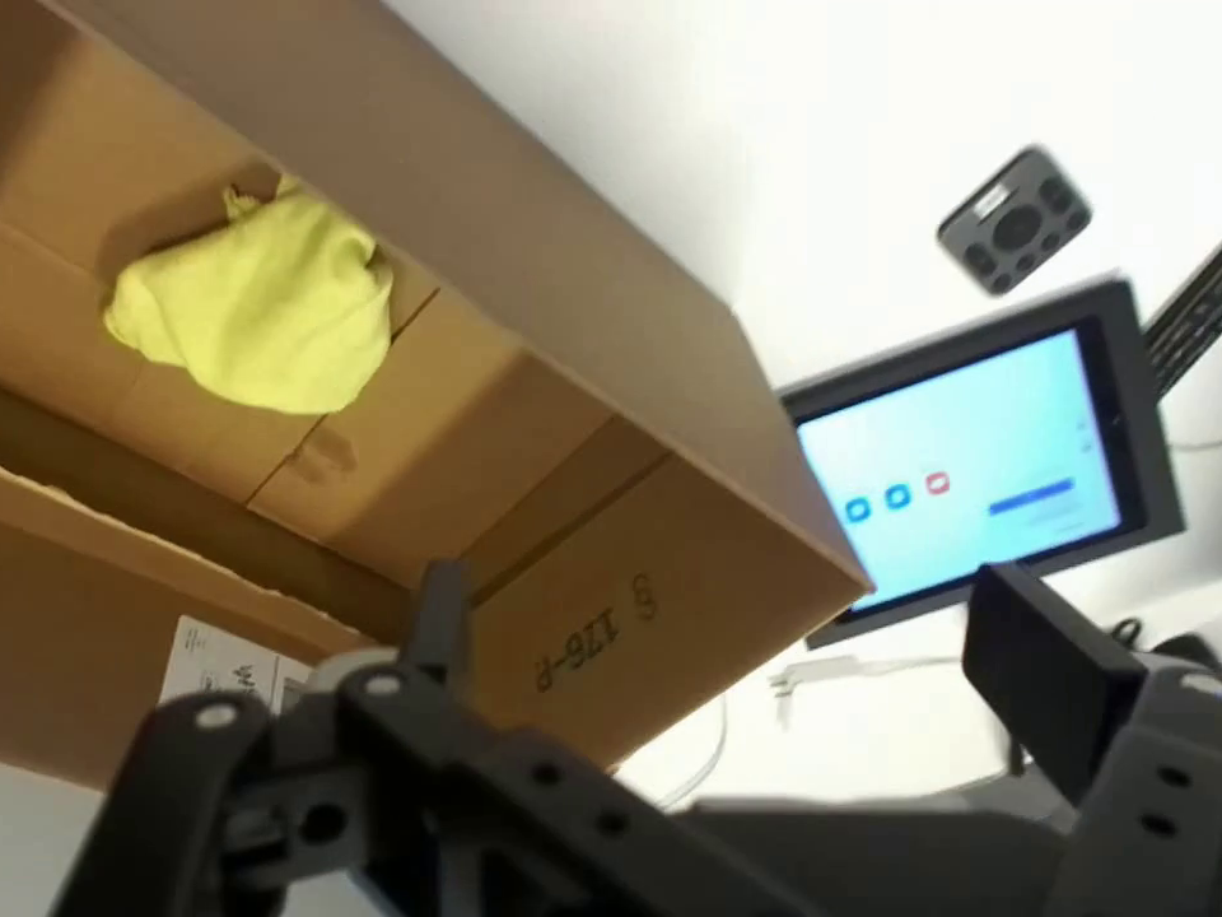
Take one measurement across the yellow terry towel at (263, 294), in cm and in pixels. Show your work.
Real size ≈ 13.6 cm
Endpoints: (179, 244), (379, 364)
Size in pixels = √((379 − 179)² + (364 − 244)²) = 233 px
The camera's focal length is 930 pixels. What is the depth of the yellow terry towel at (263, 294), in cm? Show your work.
Distance = focal length × real size ÷ size in pixels = 930 × 13.6 ÷ 233 = 54.3 cm
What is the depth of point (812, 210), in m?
0.627
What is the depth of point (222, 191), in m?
0.565
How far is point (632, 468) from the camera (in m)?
0.667
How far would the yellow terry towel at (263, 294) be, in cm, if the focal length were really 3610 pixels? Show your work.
Distance = focal length × real size ÷ size in pixels = 3610 × 13.6 ÷ 233 = 210.7 cm
